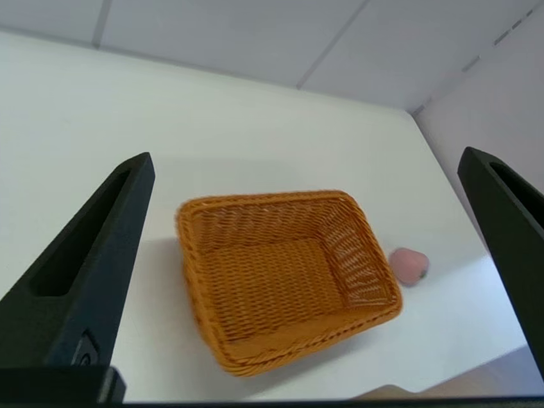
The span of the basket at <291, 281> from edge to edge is 191 millimeters.
